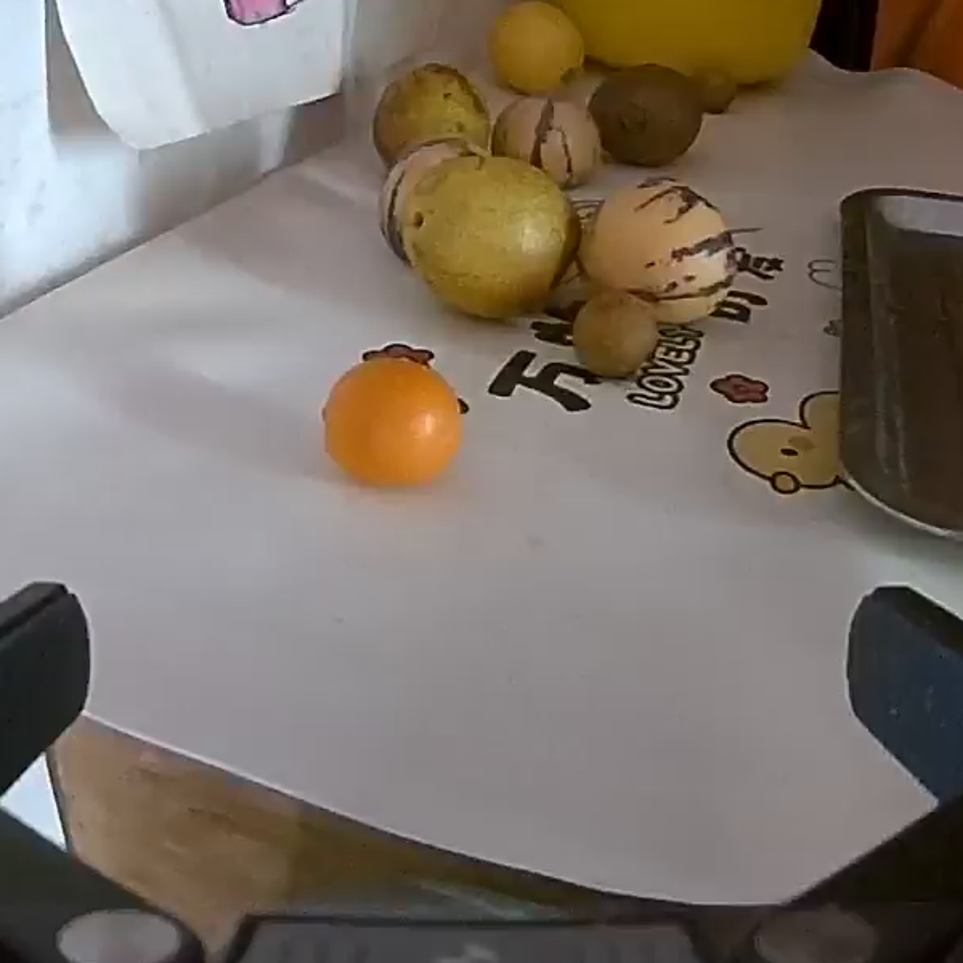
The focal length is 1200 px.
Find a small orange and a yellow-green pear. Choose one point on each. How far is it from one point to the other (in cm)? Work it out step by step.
Small orange: at (390, 424), depth ≈ 29.4 cm
Yellow-green pear: at (495, 239), depth ≈ 38.3 cm
Offset in the image plane ≈ 5.8 cm
Depth offset = 38.3 − 29.4 = 8.9 cm
Total distance = √(offset in the image plane² + depth offset²) = √(5.8² + 8.9²) = 10.6 cm
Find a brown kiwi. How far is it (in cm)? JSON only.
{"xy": [647, 114], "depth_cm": 56.5}
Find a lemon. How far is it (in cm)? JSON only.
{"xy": [535, 42], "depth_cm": 67.9}
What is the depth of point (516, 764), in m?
0.22
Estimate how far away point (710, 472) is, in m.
0.32
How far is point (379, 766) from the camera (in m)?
0.22
